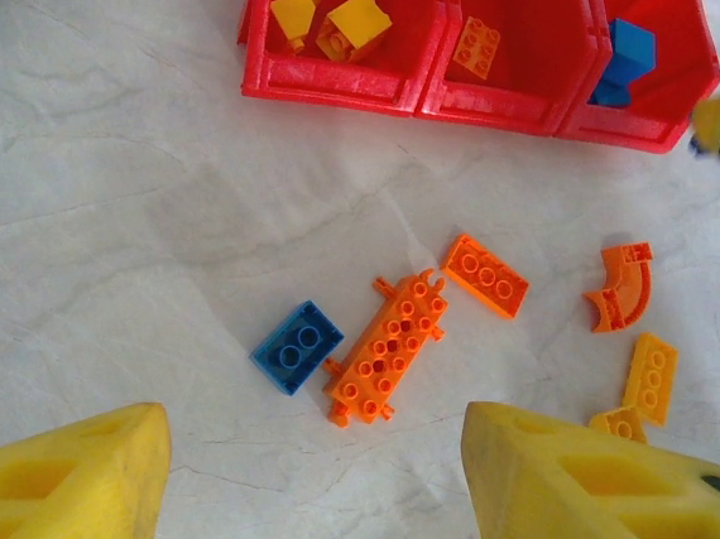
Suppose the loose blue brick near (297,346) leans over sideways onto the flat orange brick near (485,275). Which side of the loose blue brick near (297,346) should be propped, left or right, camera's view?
Right
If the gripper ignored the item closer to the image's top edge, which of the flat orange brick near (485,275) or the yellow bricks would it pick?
The flat orange brick
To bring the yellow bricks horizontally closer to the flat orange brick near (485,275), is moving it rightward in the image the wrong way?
No
